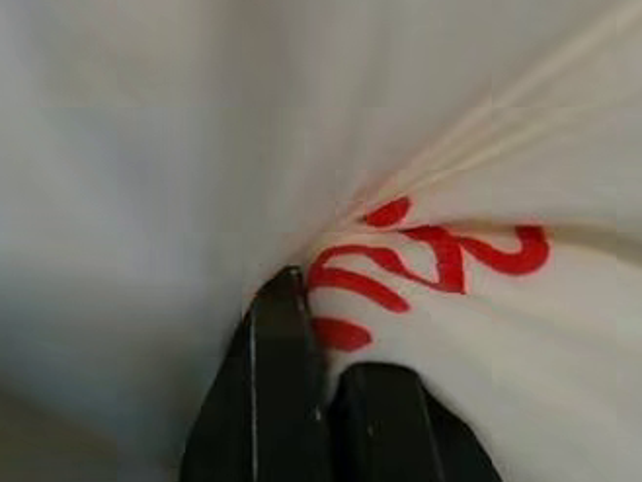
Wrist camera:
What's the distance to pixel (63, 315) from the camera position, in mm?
96 millimeters.
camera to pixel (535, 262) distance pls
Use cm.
10.2 centimeters.
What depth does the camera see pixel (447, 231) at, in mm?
102 millimeters.
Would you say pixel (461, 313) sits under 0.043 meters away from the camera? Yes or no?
No.
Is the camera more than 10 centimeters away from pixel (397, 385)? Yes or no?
No.
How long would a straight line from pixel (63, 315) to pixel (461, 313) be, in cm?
4.7 centimeters.
